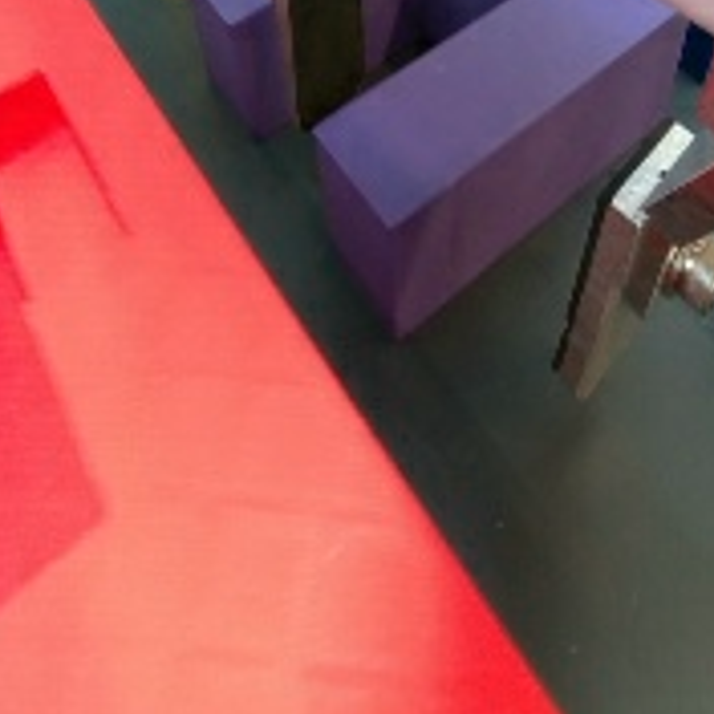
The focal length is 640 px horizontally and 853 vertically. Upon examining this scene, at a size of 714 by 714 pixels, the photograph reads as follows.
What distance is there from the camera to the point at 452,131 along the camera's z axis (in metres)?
0.14

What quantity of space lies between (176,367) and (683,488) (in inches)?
4.12

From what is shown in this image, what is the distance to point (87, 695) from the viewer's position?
7.0 centimetres

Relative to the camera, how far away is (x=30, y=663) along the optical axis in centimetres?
7.3

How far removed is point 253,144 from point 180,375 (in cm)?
11.3

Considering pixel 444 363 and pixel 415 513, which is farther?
pixel 444 363

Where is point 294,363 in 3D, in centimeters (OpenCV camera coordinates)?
(-0.8, 0.1, 8.7)

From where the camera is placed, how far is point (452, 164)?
0.443ft

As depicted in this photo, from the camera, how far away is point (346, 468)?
0.08m

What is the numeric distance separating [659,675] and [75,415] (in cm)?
10.5

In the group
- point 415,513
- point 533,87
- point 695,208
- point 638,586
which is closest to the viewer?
point 415,513

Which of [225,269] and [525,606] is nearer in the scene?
[225,269]

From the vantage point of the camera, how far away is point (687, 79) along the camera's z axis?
187 millimetres

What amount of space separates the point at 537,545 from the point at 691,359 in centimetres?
5.3

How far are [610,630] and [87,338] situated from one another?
10.0cm

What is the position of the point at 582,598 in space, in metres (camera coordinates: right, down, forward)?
(0.044, 0.036, 0.123)

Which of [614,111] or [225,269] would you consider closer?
[225,269]

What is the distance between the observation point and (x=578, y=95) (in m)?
0.14

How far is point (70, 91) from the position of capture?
0.12 meters

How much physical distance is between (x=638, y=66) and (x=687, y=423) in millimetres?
69

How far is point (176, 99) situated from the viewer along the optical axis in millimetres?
200

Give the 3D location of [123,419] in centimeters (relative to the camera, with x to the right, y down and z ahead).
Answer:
(-3.0, 0.6, 8.5)

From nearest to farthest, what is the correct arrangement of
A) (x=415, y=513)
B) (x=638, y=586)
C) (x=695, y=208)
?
(x=415, y=513), (x=695, y=208), (x=638, y=586)
